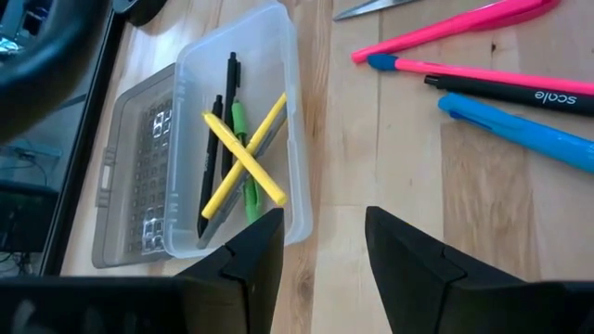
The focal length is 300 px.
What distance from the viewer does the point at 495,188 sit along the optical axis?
0.177 m

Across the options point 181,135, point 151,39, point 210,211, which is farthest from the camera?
point 151,39

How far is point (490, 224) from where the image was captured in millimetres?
173

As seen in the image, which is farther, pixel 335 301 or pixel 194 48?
pixel 194 48

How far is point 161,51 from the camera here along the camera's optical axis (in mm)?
422

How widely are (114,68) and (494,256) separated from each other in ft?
1.858

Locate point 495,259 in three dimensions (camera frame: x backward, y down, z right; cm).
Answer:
(-16.8, 5.0, 11.1)

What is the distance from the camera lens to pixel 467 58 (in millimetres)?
203

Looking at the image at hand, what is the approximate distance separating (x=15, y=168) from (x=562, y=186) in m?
3.289

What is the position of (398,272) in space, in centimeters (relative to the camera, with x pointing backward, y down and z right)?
(-7.8, 2.7, 2.6)

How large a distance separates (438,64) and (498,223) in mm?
111

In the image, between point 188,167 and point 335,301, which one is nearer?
point 335,301

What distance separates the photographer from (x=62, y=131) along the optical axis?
2642 mm

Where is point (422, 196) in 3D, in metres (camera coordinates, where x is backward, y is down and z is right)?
(-0.197, 0.017, 0.081)

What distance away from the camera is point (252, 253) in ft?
0.230

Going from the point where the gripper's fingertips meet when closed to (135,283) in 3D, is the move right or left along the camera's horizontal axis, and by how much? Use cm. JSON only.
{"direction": "left", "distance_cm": 3.0}

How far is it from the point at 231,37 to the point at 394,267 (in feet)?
0.942

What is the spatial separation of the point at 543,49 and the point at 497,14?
0.117ft

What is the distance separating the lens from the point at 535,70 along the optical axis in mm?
180

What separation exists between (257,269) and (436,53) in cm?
21.2

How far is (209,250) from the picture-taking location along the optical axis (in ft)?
0.771

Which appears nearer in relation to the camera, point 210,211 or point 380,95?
point 380,95

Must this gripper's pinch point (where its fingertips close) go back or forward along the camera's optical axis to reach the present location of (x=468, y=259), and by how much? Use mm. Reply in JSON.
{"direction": "back", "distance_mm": 43}

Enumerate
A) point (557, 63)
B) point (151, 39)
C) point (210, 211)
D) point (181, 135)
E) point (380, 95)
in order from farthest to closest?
point (151, 39), point (181, 135), point (210, 211), point (380, 95), point (557, 63)

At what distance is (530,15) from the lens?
0.186 m

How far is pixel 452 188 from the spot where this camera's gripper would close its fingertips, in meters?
0.117

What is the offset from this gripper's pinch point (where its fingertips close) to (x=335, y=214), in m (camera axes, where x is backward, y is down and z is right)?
(-0.115, 0.014, 0.017)
